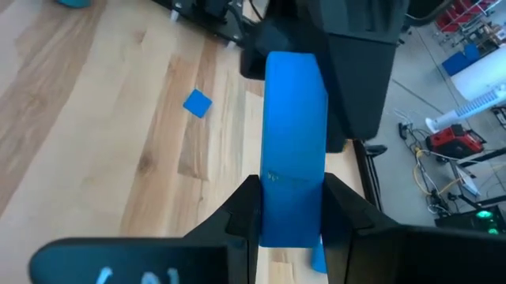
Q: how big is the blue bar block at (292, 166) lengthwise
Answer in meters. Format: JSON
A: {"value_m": 0.074}
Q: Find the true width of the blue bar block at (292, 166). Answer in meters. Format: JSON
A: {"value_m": 0.025}
